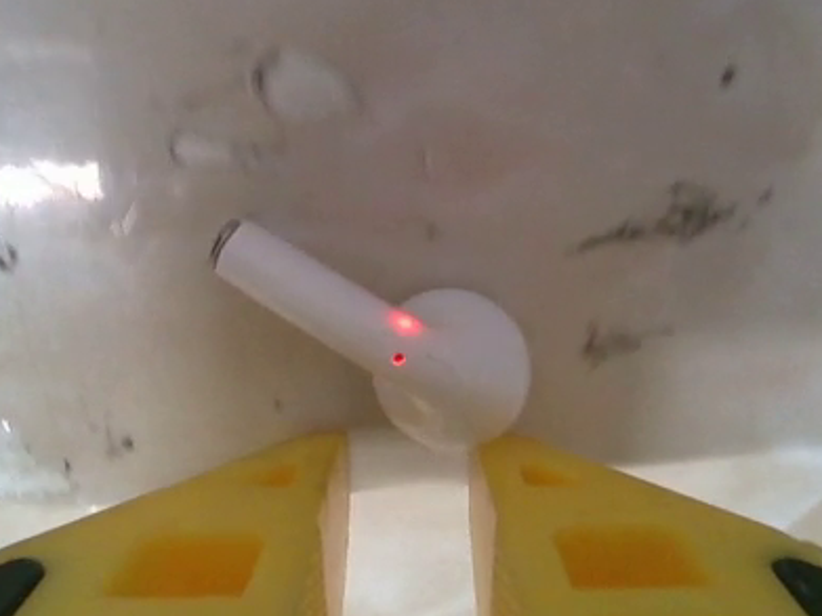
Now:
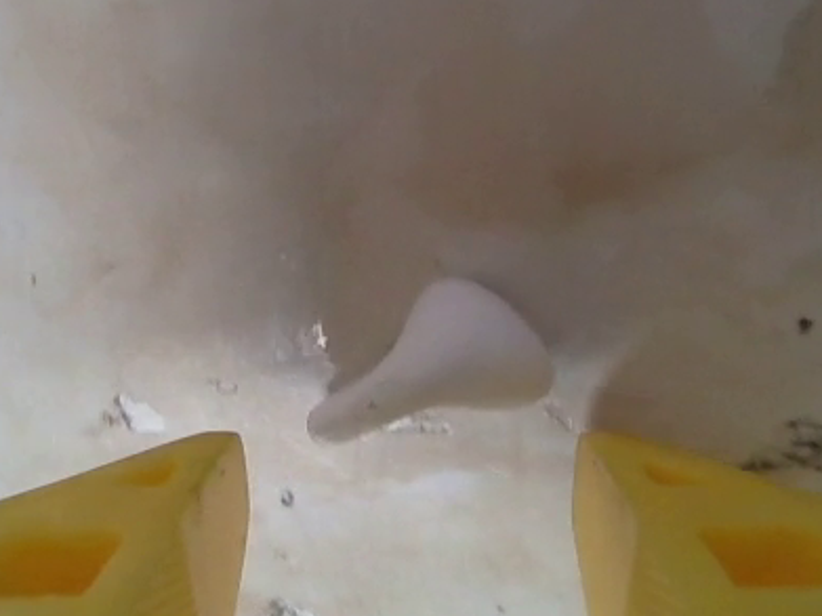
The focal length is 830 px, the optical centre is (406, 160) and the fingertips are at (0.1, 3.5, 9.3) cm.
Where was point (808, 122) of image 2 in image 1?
out of view
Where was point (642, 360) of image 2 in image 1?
[555, 99]
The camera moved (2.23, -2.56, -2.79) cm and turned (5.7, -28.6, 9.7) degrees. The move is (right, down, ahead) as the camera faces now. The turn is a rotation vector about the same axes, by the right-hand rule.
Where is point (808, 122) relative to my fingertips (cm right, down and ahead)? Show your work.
Match in image 1: out of view, so can't triangulate
Estimated depth ≈ 7.5 cm
Right of the camera = (x - centre x) * depth / focal length = (808 - 406) * 7.5 / 830 = 3.6 cm
Down from the camera = (y - centre y) * depth / focal length = (122 - 160) * 7.5 / 830 = -0.3 cm
From the fingertips = (right, down, depth) - fingertips = (3.6, -0.3, 7.5) - (0.1, 3.5, 9.3) = (3.5, -3.8, -1.8) cm
Between the fingers? no
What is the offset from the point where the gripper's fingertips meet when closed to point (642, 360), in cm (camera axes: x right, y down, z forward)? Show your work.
Match in image 1: (555, 99)
Lens distortion: small
With the camera's turn undone = (555, 99) rotated by (-5.7, 28.6, -9.7) degrees = (1059, 106)
Shift in x = 1059 - 642 = 417 px
Pixels from centre = 1059 - 406 = 653 px
Depth = (focal length * move right - pixels from centre * move ahead) / shift = (830 * 2.23 - 653 * (-2.79)) / 417 = (1850.9 - (-1821.87)) / 417 = 3672.77 / 417 = 8.8 cm
Right of the camera = (x - centre x) * depth / focal length = (642 - 406) * 8.8 / 830 = 2.5 cm
Down from the camera = (y - centre y) * depth / focal length = (360 - 160) * 8.8 / 830 = 2.1 cm
From the fingertips = (right, down, depth) - fingertips = (2.5, 2.1, 8.8) - (0.1, 3.5, 9.3) = (2.4, -1.4, -0.5) cm
Between the fingers? maybe
